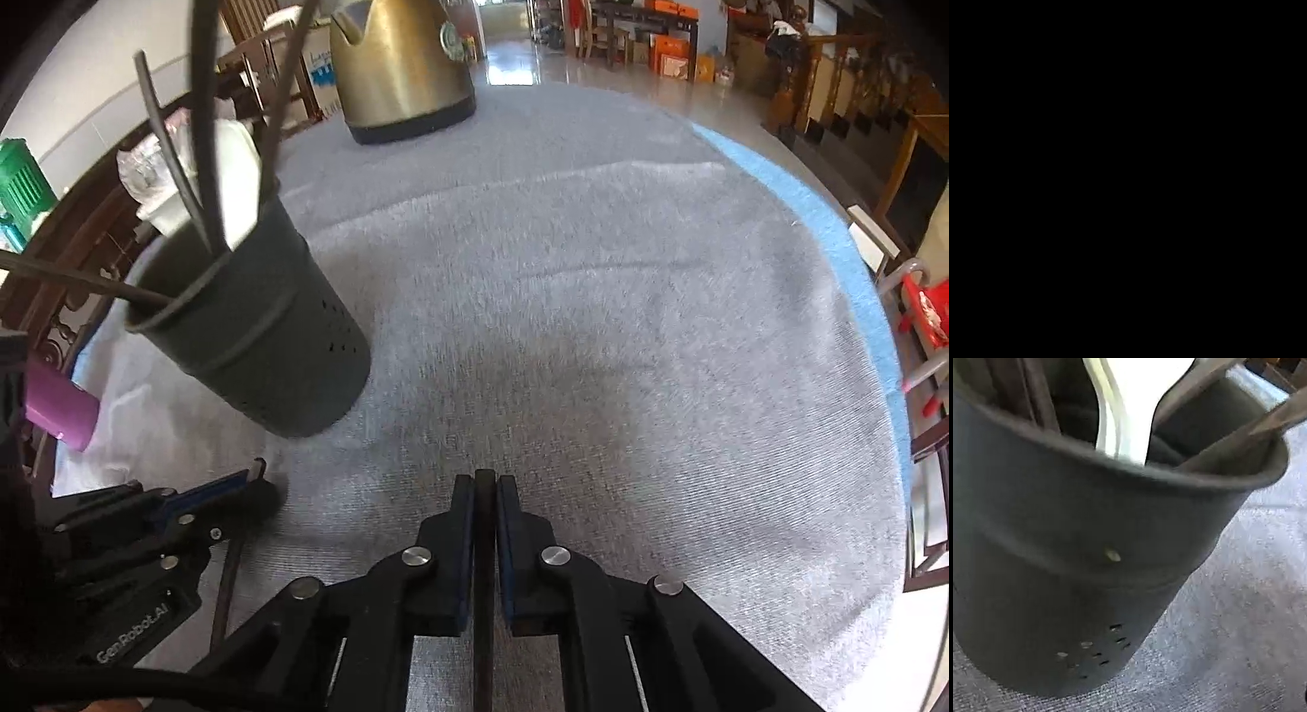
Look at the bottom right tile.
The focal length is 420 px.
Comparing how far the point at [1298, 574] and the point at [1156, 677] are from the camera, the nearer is the point at [1156, 677].
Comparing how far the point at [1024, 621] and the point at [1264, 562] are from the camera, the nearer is the point at [1024, 621].
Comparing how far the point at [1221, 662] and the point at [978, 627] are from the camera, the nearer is the point at [978, 627].
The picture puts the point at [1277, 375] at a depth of 260.6 centimetres.
